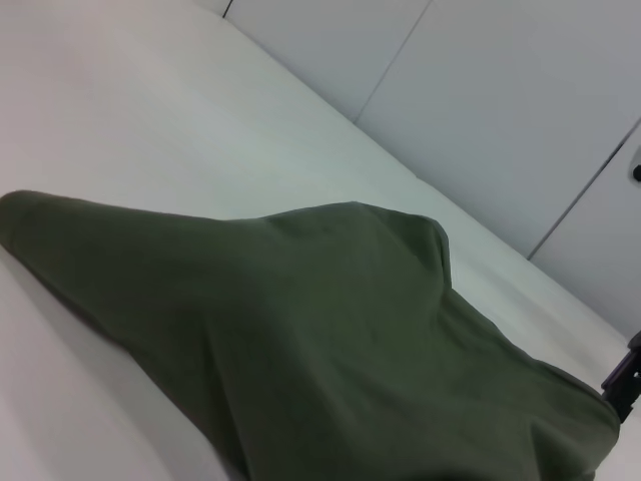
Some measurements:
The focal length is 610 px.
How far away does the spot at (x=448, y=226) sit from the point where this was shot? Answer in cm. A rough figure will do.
The range from the camera to the spot at (x=448, y=226) is 78 centimeters.

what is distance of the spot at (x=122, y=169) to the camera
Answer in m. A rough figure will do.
The spot at (x=122, y=169) sits 0.38 meters from the camera.

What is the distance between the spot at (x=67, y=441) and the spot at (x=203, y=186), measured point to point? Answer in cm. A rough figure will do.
The spot at (x=67, y=441) and the spot at (x=203, y=186) are 26 centimeters apart.

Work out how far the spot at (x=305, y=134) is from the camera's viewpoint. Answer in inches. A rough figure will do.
From where the picture was taken, the spot at (x=305, y=134) is about 31 inches away.

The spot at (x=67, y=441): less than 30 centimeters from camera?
yes

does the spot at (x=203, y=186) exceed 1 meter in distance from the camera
no

